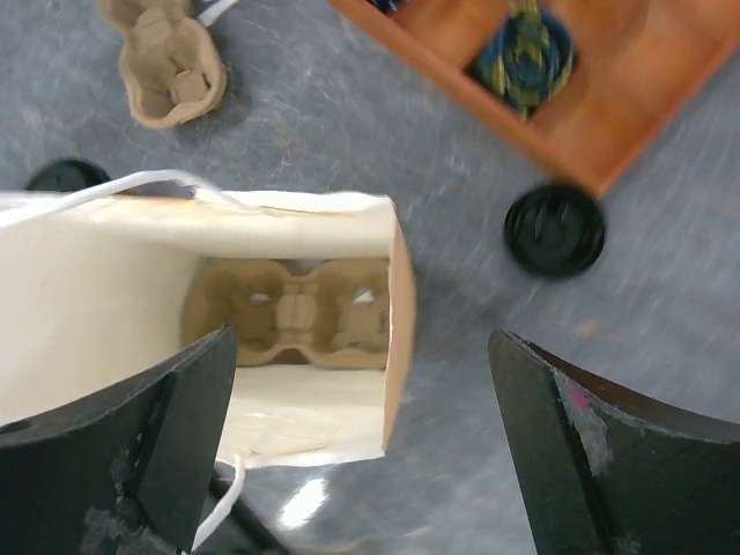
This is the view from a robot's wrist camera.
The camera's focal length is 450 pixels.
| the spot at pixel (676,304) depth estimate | 42.8 centimetres. |
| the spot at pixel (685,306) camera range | 42.7 centimetres. |
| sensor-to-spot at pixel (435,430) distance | 45.0 centimetres. |
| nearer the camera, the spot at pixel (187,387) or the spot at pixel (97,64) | The spot at pixel (187,387). |
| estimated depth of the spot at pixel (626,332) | 43.3 centimetres. |
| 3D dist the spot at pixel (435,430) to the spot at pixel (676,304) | 26.2 centimetres. |
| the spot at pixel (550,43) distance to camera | 40.0 centimetres. |
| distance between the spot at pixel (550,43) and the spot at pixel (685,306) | 27.6 centimetres. |
